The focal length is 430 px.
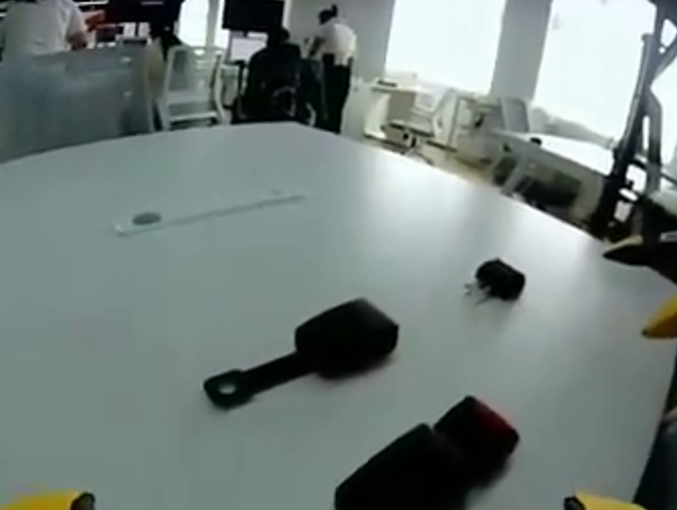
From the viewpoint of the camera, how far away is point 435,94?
475.5 cm

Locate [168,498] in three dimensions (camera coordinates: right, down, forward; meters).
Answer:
(-0.097, 0.138, 0.201)

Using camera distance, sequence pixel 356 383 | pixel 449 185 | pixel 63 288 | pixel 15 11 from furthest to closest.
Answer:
1. pixel 15 11
2. pixel 449 185
3. pixel 63 288
4. pixel 356 383

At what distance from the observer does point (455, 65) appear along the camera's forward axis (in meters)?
4.648

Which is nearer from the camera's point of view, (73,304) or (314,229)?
(73,304)

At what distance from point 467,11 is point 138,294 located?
532.8cm

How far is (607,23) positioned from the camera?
3379 mm

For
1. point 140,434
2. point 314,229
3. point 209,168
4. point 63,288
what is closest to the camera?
point 140,434

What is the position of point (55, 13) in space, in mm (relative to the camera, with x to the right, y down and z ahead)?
(-1519, -1374, 1686)

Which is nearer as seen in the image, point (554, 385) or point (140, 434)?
point (140, 434)

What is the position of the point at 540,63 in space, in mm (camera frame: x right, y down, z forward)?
(2219, -2137, 3999)

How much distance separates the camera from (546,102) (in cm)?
405.7

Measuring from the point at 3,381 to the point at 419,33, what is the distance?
561.9 cm

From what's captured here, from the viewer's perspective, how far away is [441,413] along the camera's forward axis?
29.4 centimetres

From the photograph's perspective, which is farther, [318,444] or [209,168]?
[209,168]

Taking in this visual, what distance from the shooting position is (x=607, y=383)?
0.343m

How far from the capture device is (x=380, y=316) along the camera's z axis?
13.64 inches

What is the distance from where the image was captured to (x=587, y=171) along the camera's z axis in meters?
1.818

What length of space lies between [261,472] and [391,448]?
80 mm

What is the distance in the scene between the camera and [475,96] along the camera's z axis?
4.439 m

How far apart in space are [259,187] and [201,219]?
0.160 metres

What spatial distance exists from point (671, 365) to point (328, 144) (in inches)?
34.10

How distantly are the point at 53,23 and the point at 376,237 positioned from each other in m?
2.329
